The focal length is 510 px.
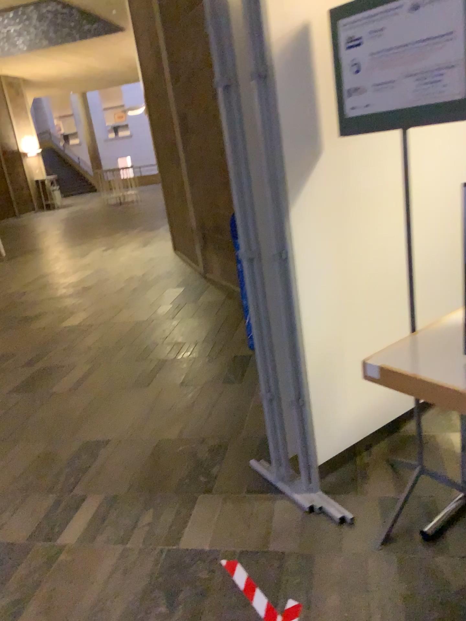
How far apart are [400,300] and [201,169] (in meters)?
3.22

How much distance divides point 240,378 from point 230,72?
199 centimetres

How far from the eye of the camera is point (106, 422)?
9.80 feet

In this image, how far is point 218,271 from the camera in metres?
4.92

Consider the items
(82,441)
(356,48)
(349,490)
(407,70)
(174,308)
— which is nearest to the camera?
(407,70)

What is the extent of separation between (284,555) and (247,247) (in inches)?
44.0

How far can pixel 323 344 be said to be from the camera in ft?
6.55

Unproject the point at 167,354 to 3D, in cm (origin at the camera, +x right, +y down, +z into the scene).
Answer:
(-48, 38, 382)

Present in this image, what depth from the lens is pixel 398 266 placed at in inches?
85.3

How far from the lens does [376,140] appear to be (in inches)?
77.9

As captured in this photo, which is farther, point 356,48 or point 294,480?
point 294,480

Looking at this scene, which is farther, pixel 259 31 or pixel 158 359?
pixel 158 359

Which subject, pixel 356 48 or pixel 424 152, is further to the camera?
pixel 424 152

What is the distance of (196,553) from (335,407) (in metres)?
0.77

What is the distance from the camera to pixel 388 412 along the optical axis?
2.31 meters

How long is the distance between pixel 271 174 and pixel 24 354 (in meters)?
3.26

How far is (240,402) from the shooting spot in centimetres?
298

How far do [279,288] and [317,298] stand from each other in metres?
0.15

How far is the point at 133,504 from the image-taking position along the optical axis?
223 cm

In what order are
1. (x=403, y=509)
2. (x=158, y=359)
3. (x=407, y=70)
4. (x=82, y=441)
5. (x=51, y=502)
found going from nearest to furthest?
(x=407, y=70)
(x=403, y=509)
(x=51, y=502)
(x=82, y=441)
(x=158, y=359)

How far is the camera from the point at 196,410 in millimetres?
2963

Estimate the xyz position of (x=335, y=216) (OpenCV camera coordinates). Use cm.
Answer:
(38, -33, 191)

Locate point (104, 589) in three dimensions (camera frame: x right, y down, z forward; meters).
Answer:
(-0.46, 1.03, 1.85)
